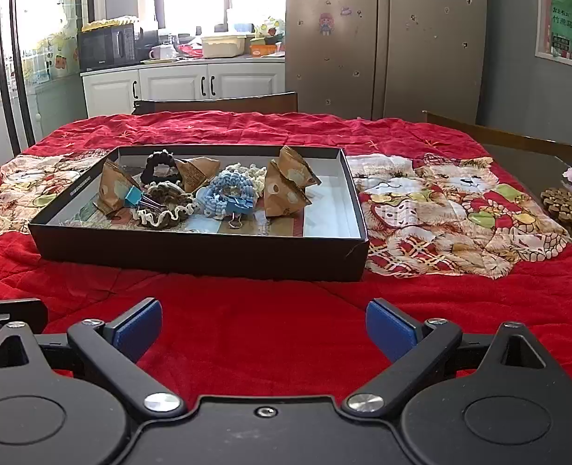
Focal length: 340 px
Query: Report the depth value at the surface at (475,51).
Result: approx. 1.24 m
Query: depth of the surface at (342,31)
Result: approx. 1.28 m
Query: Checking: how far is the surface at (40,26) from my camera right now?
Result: approx. 1.46 m
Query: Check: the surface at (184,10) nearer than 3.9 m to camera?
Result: yes
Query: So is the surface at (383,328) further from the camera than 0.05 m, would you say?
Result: yes
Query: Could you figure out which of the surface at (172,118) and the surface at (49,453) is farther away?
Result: the surface at (172,118)
